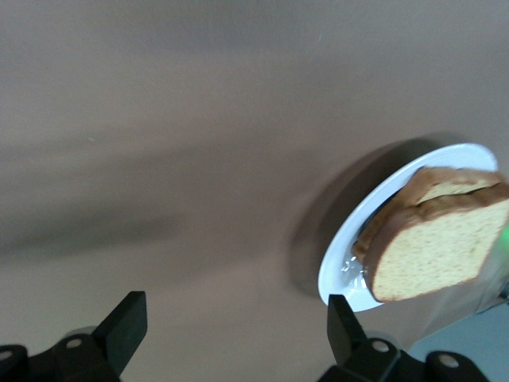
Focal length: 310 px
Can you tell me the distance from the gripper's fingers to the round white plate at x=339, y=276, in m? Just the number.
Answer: 0.178
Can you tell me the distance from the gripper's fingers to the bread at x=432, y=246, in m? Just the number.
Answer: 0.201
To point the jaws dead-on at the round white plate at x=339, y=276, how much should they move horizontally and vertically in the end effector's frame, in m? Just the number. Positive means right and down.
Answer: [0.094, 0.034]
